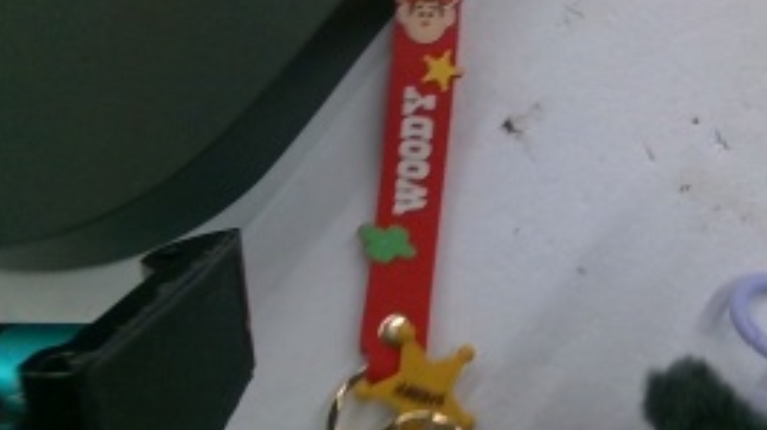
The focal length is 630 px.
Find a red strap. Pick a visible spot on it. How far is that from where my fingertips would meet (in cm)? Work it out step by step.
Where the fingertips would meet: at (512, 269), depth: about 11.4 cm
Red strap: at (402, 235), depth: about 15.9 cm
Forward = object depth - fingertip depth = 15.9 - 11.4 = 4.5 cm
Right of the fingertips: about -2.4 cm
Down from the fingertips: about -0.6 cm
Distance = sqrt(forward^2 + right^2 + down^2) = sqrt(4.5^2 + (-2.4)^2 + (-0.6)^2) = 5.1 cm
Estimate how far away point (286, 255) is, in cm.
16.4
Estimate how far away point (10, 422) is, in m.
0.069
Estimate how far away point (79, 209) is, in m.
0.164
